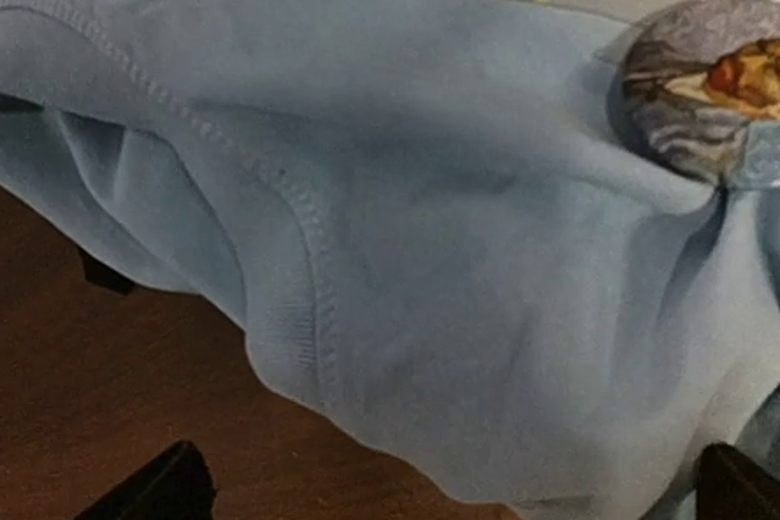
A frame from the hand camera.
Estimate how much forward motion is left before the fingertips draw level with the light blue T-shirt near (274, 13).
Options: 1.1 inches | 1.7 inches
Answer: 1.7 inches
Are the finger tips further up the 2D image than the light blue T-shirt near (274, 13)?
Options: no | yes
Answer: no
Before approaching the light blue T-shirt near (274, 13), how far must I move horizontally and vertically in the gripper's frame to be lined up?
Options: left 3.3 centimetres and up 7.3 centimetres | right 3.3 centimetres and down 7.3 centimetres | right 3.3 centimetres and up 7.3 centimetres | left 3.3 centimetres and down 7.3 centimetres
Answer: left 3.3 centimetres and up 7.3 centimetres
